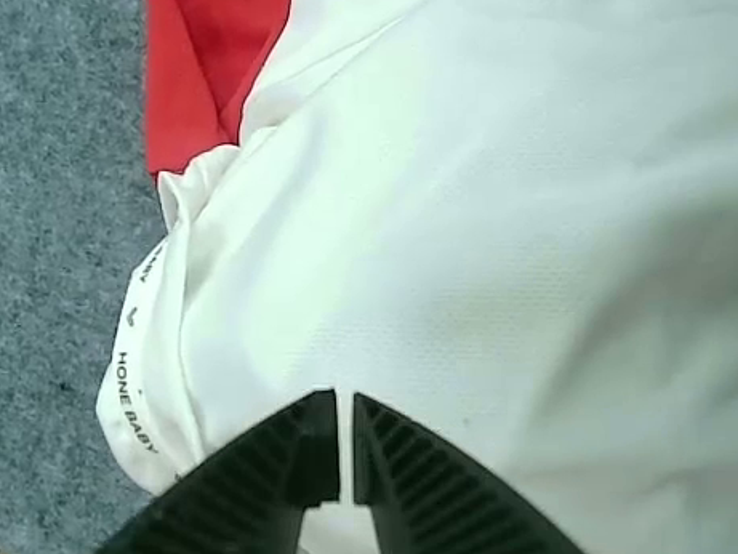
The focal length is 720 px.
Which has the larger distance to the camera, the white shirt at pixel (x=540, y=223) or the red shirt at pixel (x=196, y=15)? The farther one is the red shirt.
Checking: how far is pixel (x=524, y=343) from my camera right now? Close to 14.4 centimeters.
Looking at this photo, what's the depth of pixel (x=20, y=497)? The camera is 28.1 centimeters from pixel (x=20, y=497).
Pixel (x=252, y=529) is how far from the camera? 9.4 centimeters from the camera.
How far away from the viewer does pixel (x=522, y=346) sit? Maybe 14.4 centimeters.
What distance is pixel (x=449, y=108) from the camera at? Depth: 16.1 centimeters.
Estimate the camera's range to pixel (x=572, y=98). Estimated at 15.4 centimeters.
